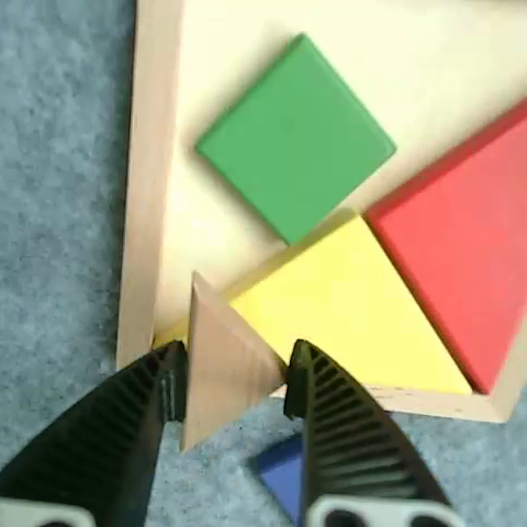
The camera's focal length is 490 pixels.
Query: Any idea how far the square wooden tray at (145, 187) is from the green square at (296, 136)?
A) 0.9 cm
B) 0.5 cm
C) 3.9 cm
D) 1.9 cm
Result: C
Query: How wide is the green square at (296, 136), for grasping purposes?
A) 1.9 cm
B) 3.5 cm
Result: B
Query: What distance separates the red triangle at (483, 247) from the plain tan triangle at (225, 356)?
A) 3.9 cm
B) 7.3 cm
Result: B
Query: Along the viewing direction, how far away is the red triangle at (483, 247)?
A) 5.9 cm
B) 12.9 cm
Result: B
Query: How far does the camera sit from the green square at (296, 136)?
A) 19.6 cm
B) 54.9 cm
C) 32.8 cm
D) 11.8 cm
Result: D
